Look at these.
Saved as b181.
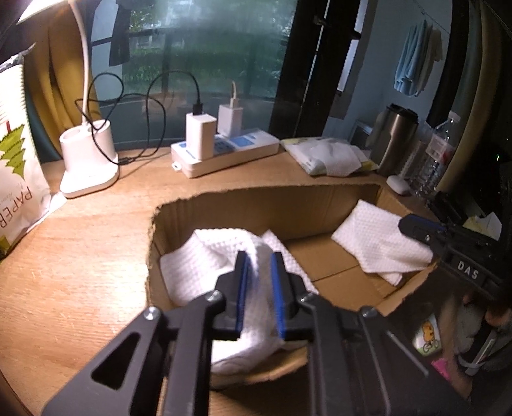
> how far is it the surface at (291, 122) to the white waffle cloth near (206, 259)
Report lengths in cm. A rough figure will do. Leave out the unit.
47
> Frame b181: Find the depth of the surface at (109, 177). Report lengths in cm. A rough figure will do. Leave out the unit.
23
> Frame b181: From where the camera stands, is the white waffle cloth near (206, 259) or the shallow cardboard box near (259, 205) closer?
white waffle cloth
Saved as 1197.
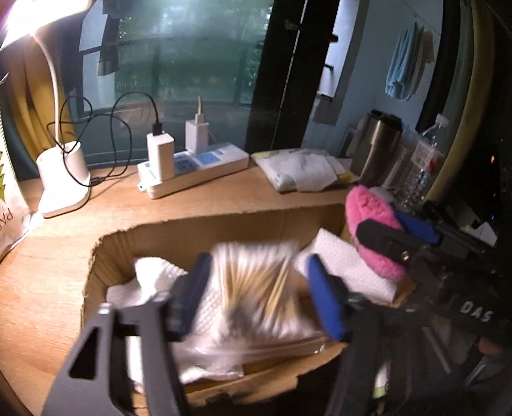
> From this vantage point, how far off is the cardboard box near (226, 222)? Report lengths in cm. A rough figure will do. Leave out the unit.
17
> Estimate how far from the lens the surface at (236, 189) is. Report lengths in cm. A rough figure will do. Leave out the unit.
32
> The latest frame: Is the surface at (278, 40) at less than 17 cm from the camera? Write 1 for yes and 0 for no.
0
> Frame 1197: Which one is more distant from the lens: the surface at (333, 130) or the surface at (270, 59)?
surface at (333, 130)
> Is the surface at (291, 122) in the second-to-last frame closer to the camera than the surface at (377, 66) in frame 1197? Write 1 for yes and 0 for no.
1
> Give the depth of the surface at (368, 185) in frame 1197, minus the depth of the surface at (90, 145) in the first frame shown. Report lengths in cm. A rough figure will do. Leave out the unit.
19
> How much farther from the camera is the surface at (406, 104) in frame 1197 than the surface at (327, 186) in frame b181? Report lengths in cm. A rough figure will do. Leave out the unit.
125
